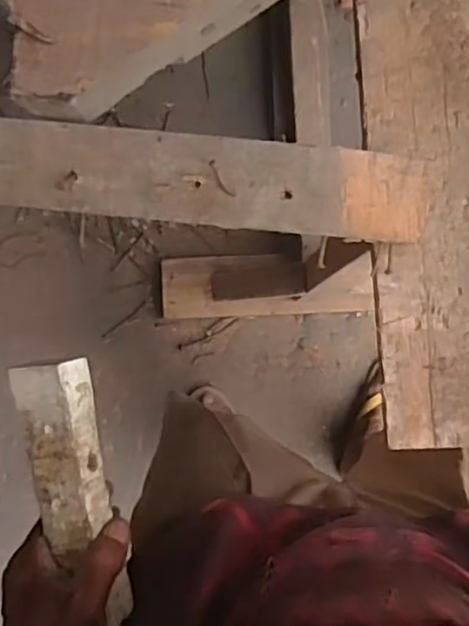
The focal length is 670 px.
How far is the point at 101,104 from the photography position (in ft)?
1.431

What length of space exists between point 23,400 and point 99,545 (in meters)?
0.116

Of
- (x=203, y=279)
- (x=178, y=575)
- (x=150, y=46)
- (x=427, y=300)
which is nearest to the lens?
(x=150, y=46)

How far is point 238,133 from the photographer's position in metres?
1.258

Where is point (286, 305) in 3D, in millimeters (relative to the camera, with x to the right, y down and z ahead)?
(98, -15, 1232)

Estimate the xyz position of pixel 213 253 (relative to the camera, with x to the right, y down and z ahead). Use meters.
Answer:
(-0.037, -0.108, 1.212)

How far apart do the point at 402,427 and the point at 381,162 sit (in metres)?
0.182

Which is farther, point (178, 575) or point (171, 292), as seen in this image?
point (171, 292)

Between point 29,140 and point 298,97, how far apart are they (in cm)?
77.5

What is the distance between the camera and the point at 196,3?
409 mm

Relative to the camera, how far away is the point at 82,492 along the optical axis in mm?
486

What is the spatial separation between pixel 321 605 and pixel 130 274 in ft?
3.031

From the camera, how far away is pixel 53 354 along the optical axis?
4.172 ft

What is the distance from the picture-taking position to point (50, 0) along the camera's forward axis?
0.419 meters

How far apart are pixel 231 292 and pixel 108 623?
2.542ft

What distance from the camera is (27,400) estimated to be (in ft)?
1.602

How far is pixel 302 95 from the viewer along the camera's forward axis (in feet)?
3.687

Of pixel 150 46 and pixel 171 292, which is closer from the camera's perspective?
pixel 150 46

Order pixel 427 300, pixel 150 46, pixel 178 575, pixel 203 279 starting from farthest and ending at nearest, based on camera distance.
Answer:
pixel 203 279
pixel 178 575
pixel 427 300
pixel 150 46

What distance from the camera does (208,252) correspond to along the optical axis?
121.4 centimetres

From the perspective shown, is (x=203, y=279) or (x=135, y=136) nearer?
(x=135, y=136)

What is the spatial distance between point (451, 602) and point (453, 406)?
129 millimetres

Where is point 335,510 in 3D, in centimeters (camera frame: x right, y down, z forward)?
(8.7, 16.8, 57.2)
